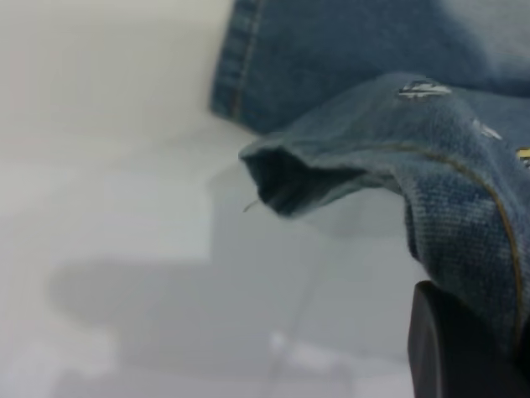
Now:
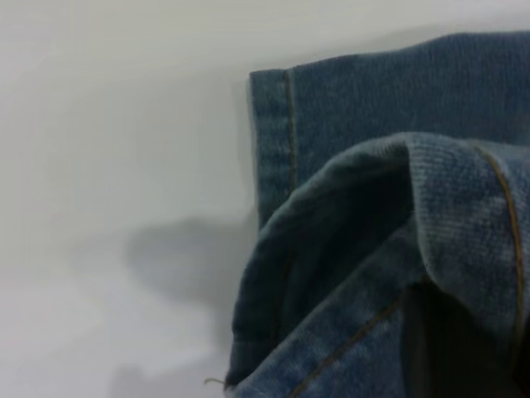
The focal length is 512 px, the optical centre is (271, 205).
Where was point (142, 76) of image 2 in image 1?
out of view
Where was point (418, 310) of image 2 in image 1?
on the gripper
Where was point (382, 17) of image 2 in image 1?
out of view
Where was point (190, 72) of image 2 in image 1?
out of view
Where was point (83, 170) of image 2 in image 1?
out of view
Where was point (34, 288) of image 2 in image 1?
out of view
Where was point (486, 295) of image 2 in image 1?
on the gripper
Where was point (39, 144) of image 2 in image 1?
out of view
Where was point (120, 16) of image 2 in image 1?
out of view
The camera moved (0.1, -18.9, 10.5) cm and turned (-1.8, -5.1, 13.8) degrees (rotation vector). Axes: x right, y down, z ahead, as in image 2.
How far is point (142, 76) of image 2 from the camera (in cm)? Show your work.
Match in image 1: out of view, so can't triangulate
Depth ≈ 24.2 cm
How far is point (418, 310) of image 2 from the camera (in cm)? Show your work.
Match in image 1: it moves with the camera, so can't triangulate
Depth ≈ 11.1 cm
